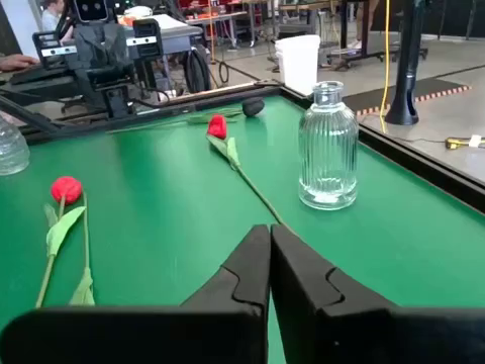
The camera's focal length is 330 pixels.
With respect to the gripper tips, the lateral displacement of the broad green leaf at <49, 210> is 25.5 cm to the left.
The broad green leaf at <49, 210> lies ahead of the gripper tips, along the gripper axis, by 28.1 cm.
